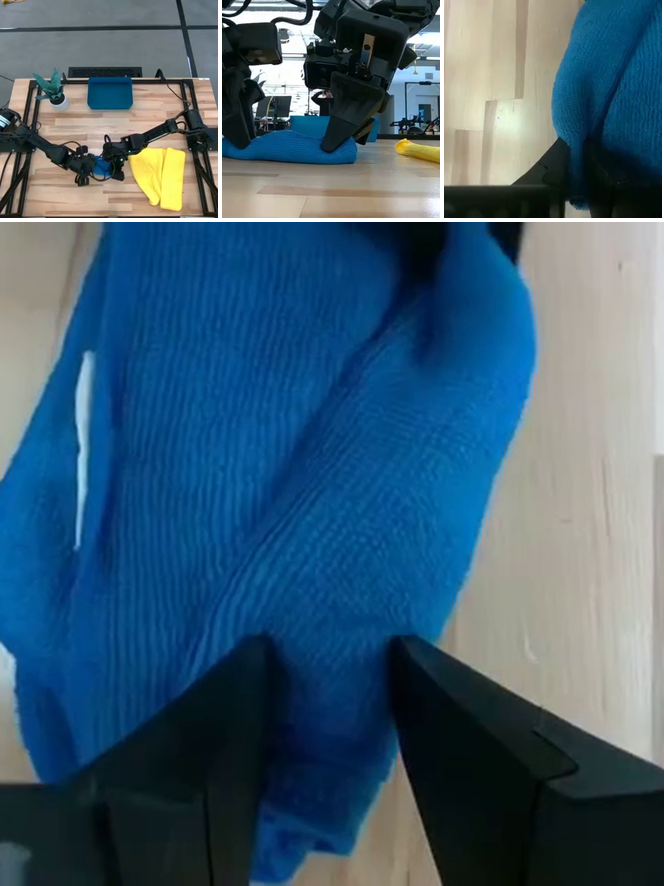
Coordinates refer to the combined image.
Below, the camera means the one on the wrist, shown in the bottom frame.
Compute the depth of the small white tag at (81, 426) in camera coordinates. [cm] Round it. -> 12
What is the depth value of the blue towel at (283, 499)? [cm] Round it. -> 11
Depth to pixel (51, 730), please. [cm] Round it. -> 11
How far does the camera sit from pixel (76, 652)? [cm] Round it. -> 11
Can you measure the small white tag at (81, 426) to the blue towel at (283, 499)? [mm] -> 44
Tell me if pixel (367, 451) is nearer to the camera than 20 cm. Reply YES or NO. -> YES.
